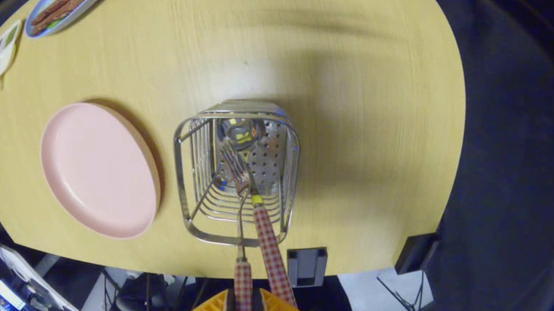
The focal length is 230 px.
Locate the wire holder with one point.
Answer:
(274, 160)

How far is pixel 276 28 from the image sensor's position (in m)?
0.192

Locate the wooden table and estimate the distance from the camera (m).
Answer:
(359, 113), 0.222 m

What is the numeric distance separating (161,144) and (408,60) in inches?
11.44

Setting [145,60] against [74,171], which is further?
[74,171]

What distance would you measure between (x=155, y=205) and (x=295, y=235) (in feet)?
0.579

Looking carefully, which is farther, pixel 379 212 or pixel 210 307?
pixel 379 212

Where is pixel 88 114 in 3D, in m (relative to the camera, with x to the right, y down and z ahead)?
(-0.213, -0.069, 0.196)

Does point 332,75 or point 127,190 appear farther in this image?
point 127,190

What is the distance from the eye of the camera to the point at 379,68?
8.11 inches

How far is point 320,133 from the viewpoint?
0.228 metres

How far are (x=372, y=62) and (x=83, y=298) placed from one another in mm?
1792

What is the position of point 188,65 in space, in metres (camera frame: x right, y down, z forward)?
(-0.083, -0.108, 0.201)

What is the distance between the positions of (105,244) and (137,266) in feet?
0.243

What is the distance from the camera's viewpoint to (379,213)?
0.261m

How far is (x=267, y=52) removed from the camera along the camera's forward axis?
7.91 inches

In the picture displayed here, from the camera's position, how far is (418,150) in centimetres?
23.4

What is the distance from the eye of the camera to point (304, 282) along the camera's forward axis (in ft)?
0.953

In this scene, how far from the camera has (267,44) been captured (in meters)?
0.198
